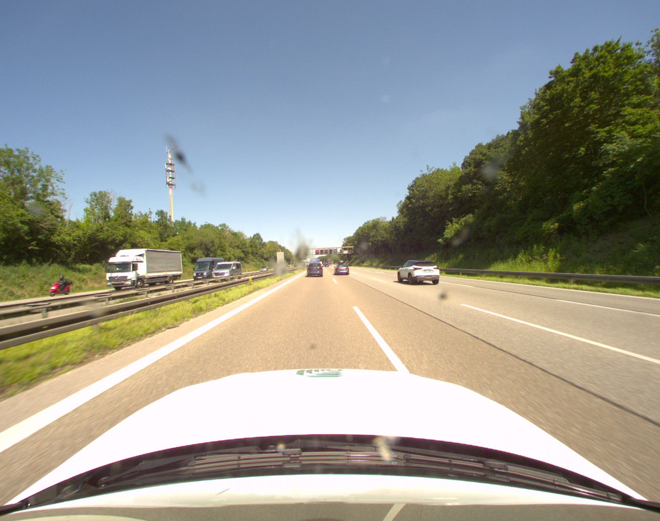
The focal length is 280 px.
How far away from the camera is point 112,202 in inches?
1953

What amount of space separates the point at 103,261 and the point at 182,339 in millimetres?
43188

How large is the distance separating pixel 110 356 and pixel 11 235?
3560 centimetres

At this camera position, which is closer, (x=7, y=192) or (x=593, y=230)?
(x=593, y=230)

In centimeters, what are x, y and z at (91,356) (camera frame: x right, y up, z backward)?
(-393, -155, -445)

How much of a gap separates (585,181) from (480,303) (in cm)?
2102

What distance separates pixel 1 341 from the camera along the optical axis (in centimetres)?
357

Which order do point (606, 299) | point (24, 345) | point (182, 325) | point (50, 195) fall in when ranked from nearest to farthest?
point (24, 345), point (182, 325), point (606, 299), point (50, 195)

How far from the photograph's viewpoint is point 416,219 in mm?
57182

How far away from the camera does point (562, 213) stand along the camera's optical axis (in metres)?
26.7

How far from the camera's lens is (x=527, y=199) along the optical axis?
3192 cm

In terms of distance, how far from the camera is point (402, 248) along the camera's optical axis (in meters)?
70.2

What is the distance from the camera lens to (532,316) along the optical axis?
7875 mm

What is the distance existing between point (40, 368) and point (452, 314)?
867 cm

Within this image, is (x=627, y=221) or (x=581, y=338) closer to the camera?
(x=581, y=338)

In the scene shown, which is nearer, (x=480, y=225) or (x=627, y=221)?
(x=627, y=221)

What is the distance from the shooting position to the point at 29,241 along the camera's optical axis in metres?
29.0

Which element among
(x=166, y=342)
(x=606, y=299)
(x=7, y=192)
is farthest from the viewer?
(x=7, y=192)

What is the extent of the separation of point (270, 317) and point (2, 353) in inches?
202

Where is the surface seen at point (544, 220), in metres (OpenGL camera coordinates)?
(19.56, 3.61, -27.16)

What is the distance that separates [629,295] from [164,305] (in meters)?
17.2

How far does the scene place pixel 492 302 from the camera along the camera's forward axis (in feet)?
34.2

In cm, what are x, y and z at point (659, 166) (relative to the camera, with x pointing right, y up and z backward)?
(2021, 573, -1869)
